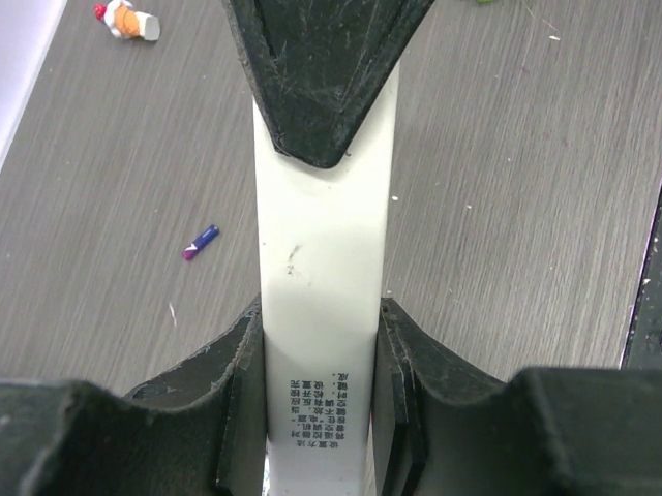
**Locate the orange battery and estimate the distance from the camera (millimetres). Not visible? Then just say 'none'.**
none

**I need to know if the purple battery is closer than 500 mm to the camera. Not visible? Then just say 'none'.**
Yes.

